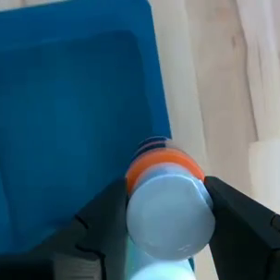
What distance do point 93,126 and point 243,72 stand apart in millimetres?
165

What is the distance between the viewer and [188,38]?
0.308 meters

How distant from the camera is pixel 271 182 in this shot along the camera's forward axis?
12.60 inches

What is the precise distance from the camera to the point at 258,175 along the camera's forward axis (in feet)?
1.047

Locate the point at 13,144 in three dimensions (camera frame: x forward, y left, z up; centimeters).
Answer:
(31.0, 13.0, -0.5)

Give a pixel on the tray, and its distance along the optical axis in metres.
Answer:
(35, 117), 0.309 metres

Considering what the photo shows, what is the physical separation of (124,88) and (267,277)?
0.859 ft

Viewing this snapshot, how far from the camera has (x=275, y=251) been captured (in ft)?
0.198

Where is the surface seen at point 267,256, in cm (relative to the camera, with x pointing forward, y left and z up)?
(6.3, -2.7, -2.5)

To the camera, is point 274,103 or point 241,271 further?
point 274,103

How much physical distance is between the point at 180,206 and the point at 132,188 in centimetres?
2.0

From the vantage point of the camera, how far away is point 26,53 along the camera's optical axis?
304 millimetres

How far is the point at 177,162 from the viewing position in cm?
10.5

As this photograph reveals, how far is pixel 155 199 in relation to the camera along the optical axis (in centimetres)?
8.9

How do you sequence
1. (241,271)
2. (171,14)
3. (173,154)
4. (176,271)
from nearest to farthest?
(241,271)
(173,154)
(176,271)
(171,14)

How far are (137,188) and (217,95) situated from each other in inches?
9.69

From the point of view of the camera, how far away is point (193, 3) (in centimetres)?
30.6

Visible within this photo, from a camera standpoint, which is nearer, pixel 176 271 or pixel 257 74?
pixel 176 271
